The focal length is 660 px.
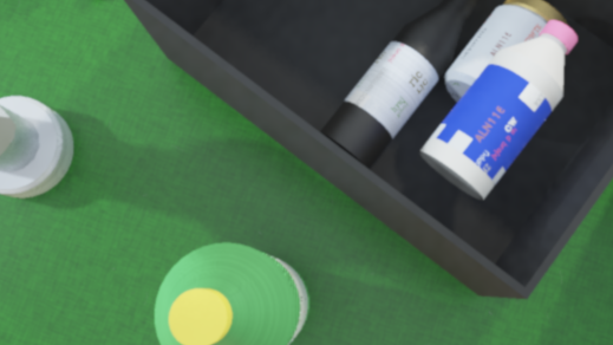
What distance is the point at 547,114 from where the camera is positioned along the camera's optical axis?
54.3cm

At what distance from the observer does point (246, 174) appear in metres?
0.67

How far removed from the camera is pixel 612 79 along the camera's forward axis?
26.33 inches

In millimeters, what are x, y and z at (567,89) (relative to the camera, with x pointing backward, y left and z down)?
(-669, -271, -87)

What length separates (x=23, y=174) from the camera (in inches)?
25.53

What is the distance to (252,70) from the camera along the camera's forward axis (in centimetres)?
68.9

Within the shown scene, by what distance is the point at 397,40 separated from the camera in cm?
63.6

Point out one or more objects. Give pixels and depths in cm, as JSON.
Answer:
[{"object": "bottle", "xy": [404, 72], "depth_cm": 61.9}]

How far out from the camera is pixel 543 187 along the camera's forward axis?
653 millimetres

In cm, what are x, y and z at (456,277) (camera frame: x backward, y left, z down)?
(-63.2, -14.6, 10.1)

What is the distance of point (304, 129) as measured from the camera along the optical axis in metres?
0.50
